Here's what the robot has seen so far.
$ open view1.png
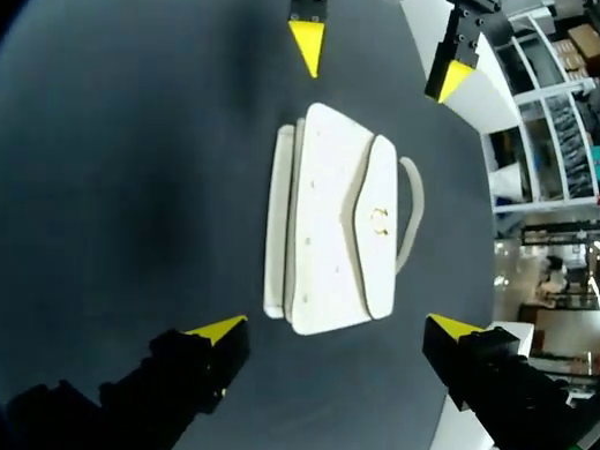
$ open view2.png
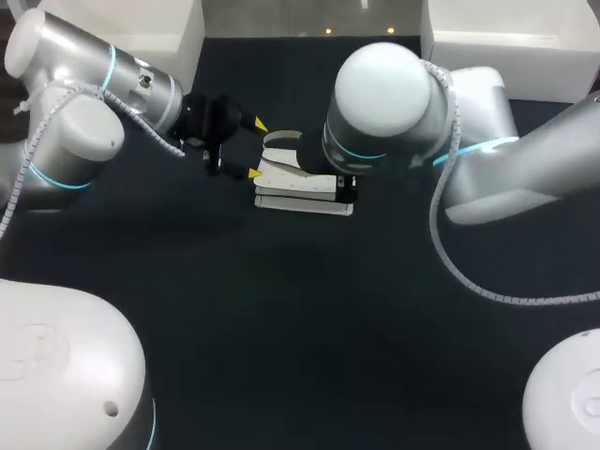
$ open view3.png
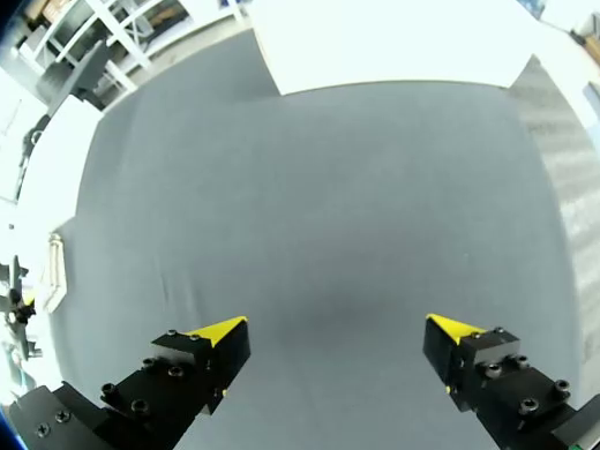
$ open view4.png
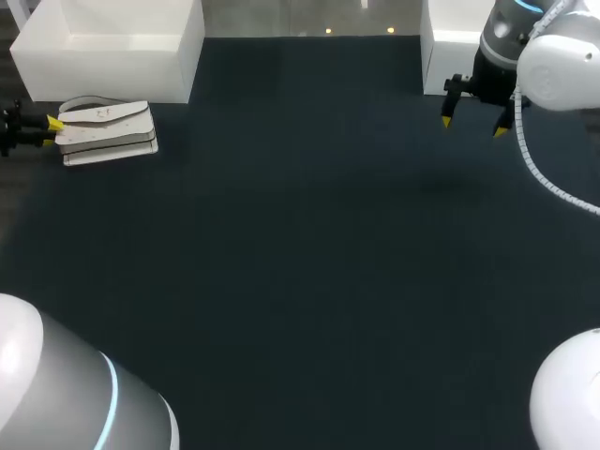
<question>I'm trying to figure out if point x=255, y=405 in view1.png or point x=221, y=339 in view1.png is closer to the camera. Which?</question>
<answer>Pretty sure it's point x=221, y=339 in view1.png.</answer>
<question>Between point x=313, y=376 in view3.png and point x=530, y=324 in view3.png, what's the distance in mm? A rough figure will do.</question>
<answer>That's roughly 262 millimetres.</answer>
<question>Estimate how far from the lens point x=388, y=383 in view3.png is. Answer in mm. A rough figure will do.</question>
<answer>The camera is 202 millimetres from point x=388, y=383 in view3.png.</answer>
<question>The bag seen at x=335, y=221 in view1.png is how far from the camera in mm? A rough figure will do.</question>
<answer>Around 206 millimetres.</answer>
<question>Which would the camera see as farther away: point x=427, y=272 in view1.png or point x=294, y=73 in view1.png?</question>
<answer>Point x=427, y=272 in view1.png is deeper.</answer>
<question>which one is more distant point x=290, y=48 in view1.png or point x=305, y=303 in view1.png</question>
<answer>It's point x=290, y=48 in view1.png.</answer>
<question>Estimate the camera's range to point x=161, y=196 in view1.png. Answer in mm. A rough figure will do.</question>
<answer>Somewhere near 189 millimetres.</answer>
